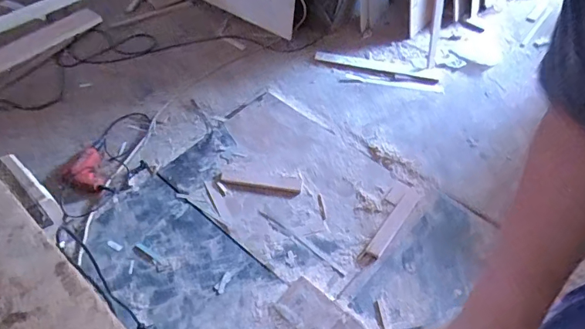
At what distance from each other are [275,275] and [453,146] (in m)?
0.895

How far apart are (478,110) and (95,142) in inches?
63.16

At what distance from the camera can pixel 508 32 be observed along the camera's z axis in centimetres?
226.6

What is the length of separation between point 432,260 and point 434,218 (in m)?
0.162

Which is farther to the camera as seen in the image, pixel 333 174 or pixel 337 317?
pixel 333 174

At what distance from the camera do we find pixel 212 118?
187.4 cm

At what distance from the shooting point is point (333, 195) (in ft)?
5.338

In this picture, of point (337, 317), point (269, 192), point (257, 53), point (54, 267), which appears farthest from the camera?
point (257, 53)

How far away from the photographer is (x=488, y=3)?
2230 millimetres

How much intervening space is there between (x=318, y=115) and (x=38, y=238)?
4.719 ft

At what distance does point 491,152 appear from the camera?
1.709 m

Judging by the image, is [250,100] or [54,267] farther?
[250,100]

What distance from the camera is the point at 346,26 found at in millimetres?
2078

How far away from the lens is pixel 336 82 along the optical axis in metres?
2.032

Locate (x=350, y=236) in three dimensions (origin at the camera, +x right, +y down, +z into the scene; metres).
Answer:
(0.202, 0.251, 1.517)

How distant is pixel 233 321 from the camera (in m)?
1.332

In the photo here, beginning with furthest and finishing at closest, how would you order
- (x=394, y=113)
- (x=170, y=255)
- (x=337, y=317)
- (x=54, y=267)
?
(x=394, y=113) → (x=170, y=255) → (x=337, y=317) → (x=54, y=267)

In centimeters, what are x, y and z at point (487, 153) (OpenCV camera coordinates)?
(76.3, -4.4, 170.9)

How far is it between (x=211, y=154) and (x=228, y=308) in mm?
636

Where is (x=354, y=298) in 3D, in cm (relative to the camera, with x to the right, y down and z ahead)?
(19.4, 41.8, 136.3)

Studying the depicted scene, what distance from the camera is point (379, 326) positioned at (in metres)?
1.304

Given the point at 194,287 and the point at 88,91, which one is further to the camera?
the point at 88,91

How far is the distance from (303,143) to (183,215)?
1.864 feet
